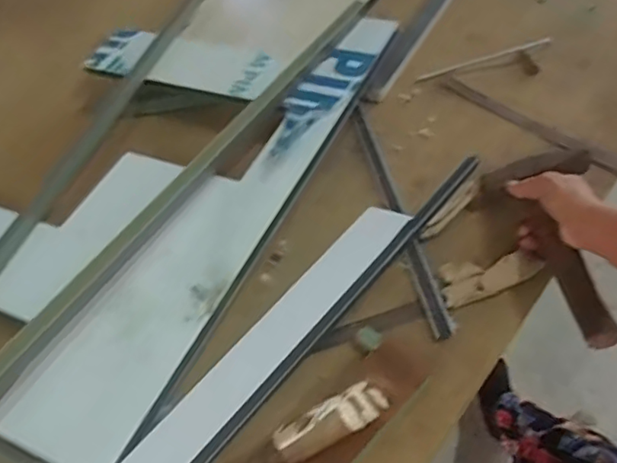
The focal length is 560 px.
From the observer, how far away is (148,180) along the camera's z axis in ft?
2.37

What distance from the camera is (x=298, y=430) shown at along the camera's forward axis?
17.71 inches

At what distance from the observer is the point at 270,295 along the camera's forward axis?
0.60 meters

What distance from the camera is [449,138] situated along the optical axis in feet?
2.40

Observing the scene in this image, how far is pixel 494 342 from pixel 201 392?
28.8 cm

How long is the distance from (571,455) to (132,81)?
0.82m

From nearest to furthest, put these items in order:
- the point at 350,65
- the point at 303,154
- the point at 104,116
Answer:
the point at 303,154
the point at 350,65
the point at 104,116

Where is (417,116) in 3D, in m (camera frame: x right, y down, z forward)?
(0.155, -0.158, 0.763)

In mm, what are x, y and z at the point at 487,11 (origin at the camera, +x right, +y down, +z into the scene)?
(319, -388, 965)

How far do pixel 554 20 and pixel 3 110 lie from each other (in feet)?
3.05

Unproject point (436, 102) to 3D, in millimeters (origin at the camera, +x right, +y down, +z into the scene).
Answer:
(184, -182, 776)

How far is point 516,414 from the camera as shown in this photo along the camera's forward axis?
0.89 meters

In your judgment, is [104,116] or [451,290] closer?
[451,290]

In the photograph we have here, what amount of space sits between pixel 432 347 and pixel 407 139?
1.033ft

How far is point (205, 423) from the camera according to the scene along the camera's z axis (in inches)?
20.27

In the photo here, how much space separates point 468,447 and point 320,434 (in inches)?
26.10

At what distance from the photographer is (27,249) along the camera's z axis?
68.5 cm

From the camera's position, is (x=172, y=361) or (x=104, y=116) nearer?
(x=172, y=361)

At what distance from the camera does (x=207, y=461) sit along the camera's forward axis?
1.631 ft

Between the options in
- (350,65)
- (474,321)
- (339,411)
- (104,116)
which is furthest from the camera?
(104,116)

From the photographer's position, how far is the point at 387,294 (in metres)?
0.58

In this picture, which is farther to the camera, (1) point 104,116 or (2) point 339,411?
(1) point 104,116

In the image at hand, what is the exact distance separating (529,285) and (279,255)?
10.93 inches
